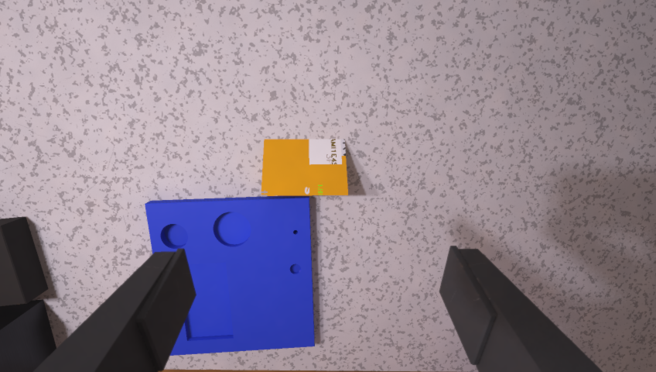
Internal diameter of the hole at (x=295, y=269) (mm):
12 millimeters
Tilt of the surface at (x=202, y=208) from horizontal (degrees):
0 deg
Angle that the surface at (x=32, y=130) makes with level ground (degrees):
0 deg
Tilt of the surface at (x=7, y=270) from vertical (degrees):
90 deg
